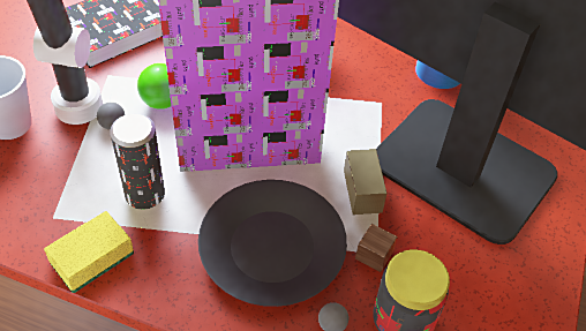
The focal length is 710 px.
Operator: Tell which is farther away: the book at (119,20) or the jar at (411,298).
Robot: book
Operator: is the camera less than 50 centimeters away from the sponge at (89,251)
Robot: no
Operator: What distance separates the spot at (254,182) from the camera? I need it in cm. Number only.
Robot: 94.0
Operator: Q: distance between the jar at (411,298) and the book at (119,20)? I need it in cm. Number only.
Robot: 65.3
